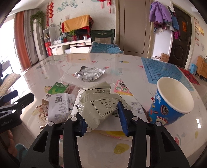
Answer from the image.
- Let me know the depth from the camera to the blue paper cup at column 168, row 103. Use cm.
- 8.8 centimeters.
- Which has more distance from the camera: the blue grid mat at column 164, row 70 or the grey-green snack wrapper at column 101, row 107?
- The blue grid mat.
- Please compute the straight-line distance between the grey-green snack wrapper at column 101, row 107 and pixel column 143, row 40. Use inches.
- 85.9 inches.
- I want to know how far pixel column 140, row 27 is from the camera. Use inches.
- 56.8 inches.
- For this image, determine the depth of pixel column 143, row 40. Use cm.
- 164.3 centimeters.
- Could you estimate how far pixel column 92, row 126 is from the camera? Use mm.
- 80 millimeters.
